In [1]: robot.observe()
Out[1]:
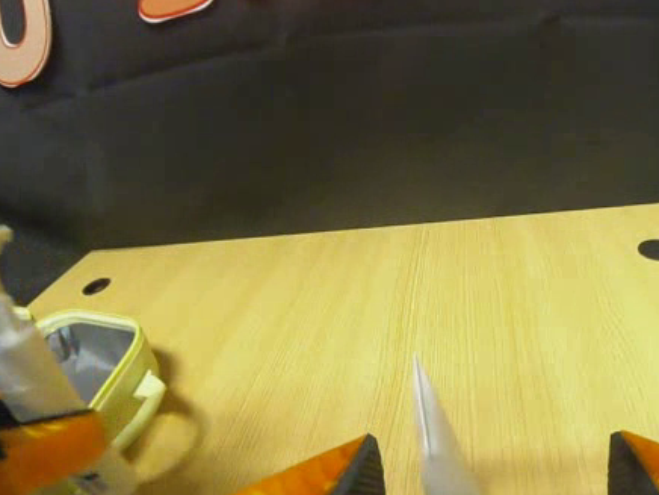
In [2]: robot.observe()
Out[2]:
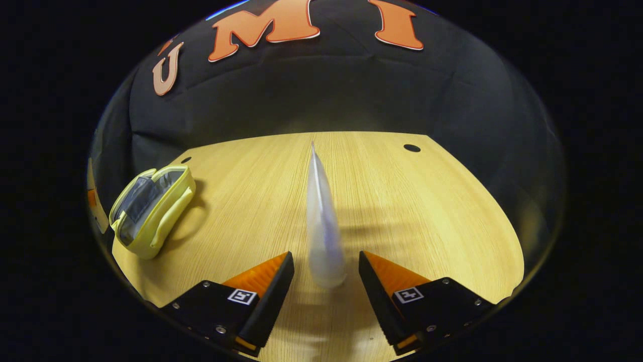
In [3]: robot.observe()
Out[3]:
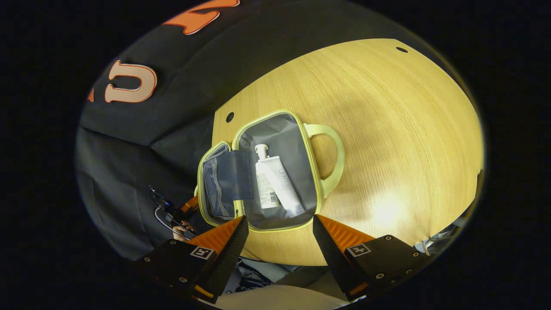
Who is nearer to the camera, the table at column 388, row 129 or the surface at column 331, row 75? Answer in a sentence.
Of the surface at column 331, row 75 and the table at column 388, row 129, the one nearer the lens is the table at column 388, row 129.
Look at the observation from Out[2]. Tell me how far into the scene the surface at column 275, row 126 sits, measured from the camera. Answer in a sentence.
The range from the camera to the surface at column 275, row 126 is 51.9 centimeters.
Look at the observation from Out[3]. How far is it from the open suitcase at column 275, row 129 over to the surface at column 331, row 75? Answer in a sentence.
From the open suitcase at column 275, row 129 to the surface at column 331, row 75 it is 27.2 centimeters.
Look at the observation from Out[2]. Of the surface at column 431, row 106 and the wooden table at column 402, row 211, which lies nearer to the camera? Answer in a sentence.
Of the two, the surface at column 431, row 106 and the wooden table at column 402, row 211, the one nearest the camera is the wooden table at column 402, row 211.
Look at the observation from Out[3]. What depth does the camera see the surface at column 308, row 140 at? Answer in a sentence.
Measured from the camera, the surface at column 308, row 140 is 26.6 centimeters away.
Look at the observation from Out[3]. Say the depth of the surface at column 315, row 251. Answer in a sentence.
The surface at column 315, row 251 appears at a camera distance of 25.4 centimeters.
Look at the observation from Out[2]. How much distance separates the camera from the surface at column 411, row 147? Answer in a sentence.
The distance between the lens and the surface at column 411, row 147 is 42.0 centimeters.
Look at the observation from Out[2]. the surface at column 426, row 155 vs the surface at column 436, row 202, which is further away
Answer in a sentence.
Comparing the surface at column 426, row 155 with the surface at column 436, row 202, the object at greater depth is the surface at column 426, row 155.
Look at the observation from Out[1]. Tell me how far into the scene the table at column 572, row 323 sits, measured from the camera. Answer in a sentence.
From where the picture was taken, the table at column 572, row 323 is about 41.8 centimeters away.
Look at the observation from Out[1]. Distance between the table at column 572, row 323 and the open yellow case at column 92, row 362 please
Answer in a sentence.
A string stretched from the table at column 572, row 323 to the open yellow case at column 92, row 362 would measure 53.5 centimeters.
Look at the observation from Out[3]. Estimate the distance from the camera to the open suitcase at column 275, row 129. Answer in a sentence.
The camera sees the open suitcase at column 275, row 129 at a depth of 36.3 centimeters.
